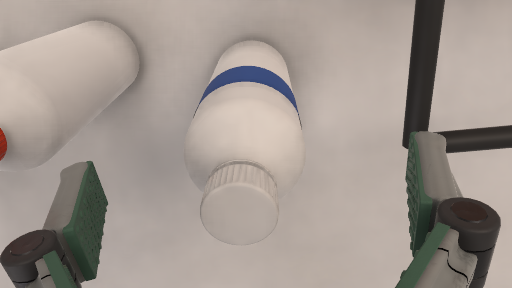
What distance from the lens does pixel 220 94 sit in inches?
6.17

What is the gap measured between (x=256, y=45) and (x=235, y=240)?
6.07 inches

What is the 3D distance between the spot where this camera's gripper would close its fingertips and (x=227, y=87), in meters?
0.04

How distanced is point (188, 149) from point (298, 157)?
4.8 cm

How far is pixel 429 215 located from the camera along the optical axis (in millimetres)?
108

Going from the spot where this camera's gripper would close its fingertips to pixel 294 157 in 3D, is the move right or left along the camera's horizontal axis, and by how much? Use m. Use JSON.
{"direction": "right", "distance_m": 0.019}

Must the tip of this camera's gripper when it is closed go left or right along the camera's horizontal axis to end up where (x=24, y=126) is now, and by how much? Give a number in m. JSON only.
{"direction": "left", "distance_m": 0.096}

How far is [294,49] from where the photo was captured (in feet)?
0.86

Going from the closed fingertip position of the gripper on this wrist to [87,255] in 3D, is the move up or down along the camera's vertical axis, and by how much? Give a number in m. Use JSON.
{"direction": "down", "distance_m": 0.028}

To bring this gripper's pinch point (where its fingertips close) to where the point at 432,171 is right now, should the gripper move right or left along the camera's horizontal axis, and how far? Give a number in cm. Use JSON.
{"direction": "right", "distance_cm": 6.3}

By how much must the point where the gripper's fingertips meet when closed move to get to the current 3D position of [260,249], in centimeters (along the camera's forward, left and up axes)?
(19.8, -0.7, -9.7)

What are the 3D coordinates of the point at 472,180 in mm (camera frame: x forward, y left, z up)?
(313, -196, -33)

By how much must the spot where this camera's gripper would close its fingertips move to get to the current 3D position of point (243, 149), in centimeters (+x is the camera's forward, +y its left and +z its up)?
(-2.1, 0.2, 0.9)

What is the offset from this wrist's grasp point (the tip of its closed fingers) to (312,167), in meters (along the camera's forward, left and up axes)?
(0.151, -0.053, -0.010)

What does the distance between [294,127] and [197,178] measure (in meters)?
0.05

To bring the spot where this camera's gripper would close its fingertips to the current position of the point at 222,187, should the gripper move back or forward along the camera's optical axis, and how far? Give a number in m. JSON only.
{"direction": "back", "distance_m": 0.043}

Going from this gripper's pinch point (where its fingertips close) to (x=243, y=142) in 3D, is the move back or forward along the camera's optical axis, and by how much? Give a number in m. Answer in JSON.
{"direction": "back", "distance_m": 0.020}

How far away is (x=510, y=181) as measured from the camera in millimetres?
313

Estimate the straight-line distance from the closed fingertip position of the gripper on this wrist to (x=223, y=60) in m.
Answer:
0.10

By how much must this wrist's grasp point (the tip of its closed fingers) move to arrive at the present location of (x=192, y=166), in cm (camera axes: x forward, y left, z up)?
(-0.7, 2.5, 0.2)
